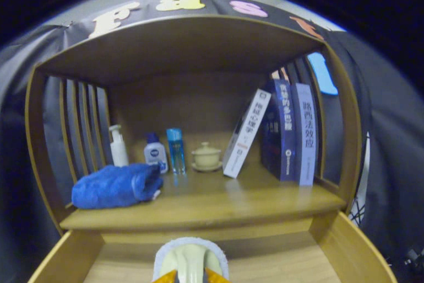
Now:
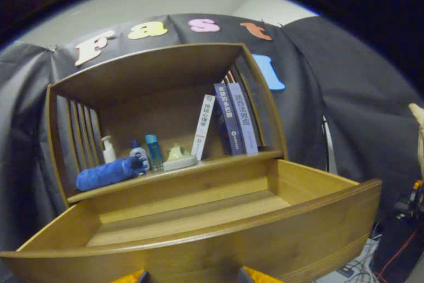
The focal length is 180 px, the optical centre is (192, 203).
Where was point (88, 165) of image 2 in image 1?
[88, 167]
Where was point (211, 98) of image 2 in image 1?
[266, 96]
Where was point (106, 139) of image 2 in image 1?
[114, 128]
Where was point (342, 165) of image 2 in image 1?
[372, 186]
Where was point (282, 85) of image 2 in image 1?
[335, 89]
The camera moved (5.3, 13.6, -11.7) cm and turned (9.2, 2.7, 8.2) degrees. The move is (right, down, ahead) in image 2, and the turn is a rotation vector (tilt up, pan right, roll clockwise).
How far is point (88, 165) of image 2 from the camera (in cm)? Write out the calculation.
Match in image 1: (88, 167)
Lens distortion: too large to triangulate
Depth by eye ~ 48.7 cm
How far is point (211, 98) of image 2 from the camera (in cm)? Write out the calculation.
Match in image 1: (266, 96)
Lens distortion: too large to triangulate
Depth by eye ~ 47.0 cm
